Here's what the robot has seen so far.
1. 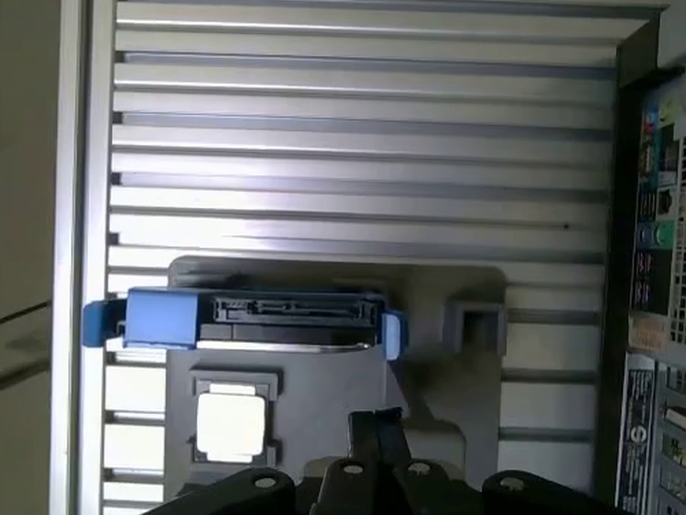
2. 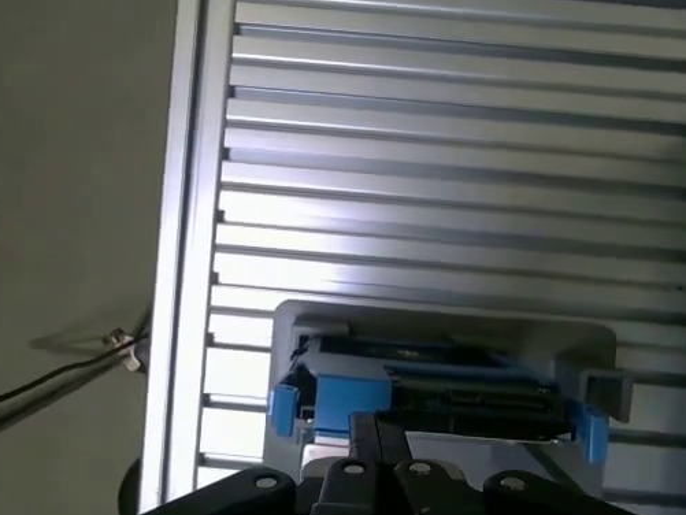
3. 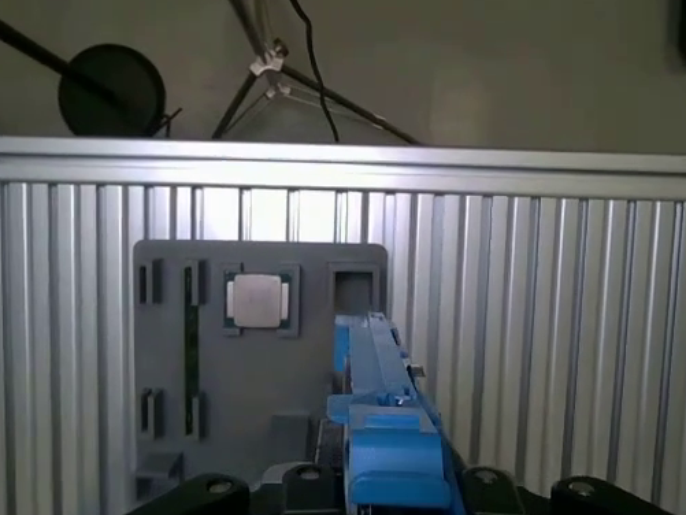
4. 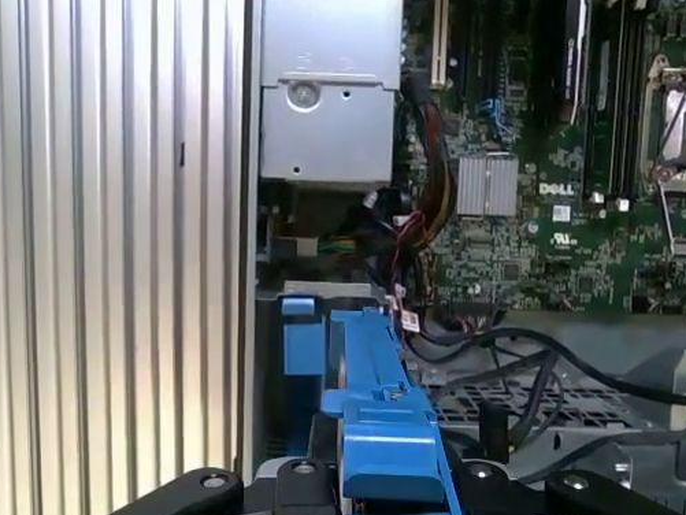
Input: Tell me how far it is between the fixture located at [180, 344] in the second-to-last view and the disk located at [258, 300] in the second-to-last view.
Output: 7.7 cm
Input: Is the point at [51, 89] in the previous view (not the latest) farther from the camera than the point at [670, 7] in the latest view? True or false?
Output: true
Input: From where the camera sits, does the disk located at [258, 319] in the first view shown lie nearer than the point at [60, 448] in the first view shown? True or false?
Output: true
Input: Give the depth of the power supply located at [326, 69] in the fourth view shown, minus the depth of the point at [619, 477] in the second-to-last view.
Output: -20.3 cm
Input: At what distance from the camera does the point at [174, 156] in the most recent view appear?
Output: 42.5 cm
